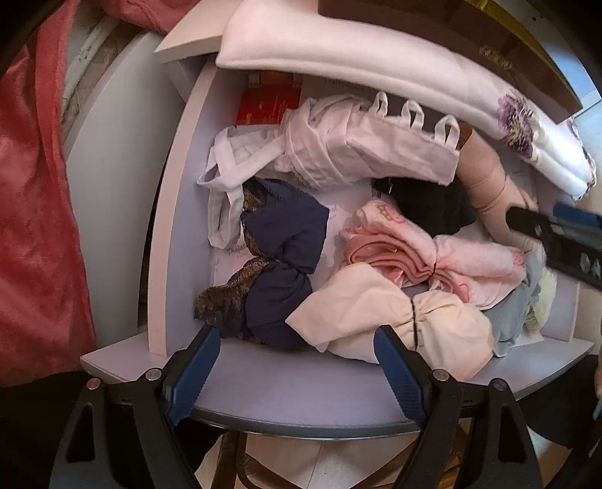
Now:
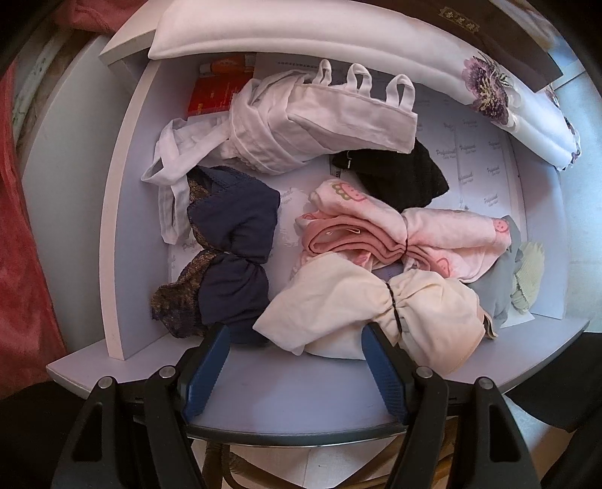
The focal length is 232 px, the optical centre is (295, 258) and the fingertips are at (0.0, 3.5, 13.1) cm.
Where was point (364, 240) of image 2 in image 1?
[399, 258]
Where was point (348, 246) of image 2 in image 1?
[384, 263]
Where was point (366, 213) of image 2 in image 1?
[403, 235]
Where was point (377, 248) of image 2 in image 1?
[409, 267]
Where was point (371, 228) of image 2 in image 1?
[406, 248]
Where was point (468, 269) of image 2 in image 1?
[485, 297]
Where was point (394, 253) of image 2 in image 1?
[422, 274]
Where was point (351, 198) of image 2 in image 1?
[393, 220]
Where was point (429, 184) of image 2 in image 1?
[459, 214]
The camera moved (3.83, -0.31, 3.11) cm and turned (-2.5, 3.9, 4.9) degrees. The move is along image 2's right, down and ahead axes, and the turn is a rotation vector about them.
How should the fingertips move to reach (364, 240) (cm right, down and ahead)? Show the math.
In image 1: (399, 258)
Lens distortion: too large to triangulate
Depth by eye: about 15.2 cm
Right of the camera = (x - centre x) * depth / focal length = (364 - 295) * 15.2 / 232 = 4.5 cm
Down from the camera = (y - centre y) * depth / focal length = (240 - 258) * 15.2 / 232 = -1.2 cm
Offset = (right, down, depth) - fingertips = (4.5, -1.2, 15.2) - (0.0, 3.5, 13.1) = (4.5, -4.7, 2.1) cm
If I closed now, would that point be between the fingertips? no
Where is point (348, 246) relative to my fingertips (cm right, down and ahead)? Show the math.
In image 1: (384, 263)
Lens distortion: too large to triangulate
Depth by eye: about 15.4 cm
Right of the camera = (x - centre x) * depth / focal length = (348 - 295) * 15.4 / 232 = 3.5 cm
Down from the camera = (y - centre y) * depth / focal length = (246 - 258) * 15.4 / 232 = -0.8 cm
Offset = (right, down, depth) - fingertips = (3.5, -0.8, 15.4) - (0.0, 3.5, 13.1) = (3.5, -4.3, 2.3) cm
If I closed now, would that point be between the fingertips? no
